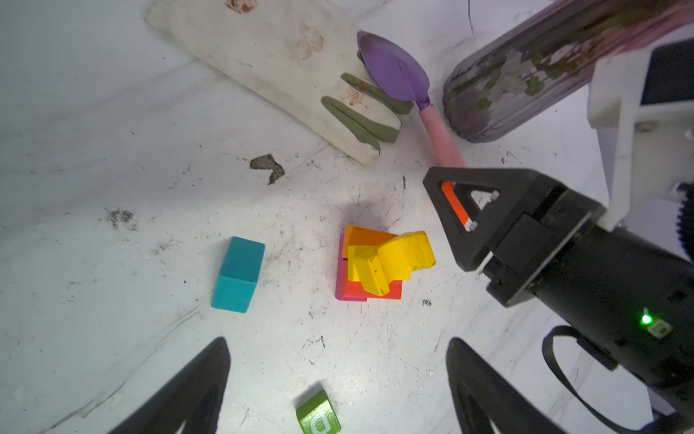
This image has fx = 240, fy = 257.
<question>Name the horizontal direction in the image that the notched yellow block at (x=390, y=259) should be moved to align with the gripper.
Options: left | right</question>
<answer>left</answer>
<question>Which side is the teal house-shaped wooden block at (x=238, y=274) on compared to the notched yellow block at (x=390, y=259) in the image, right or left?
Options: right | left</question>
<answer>left</answer>
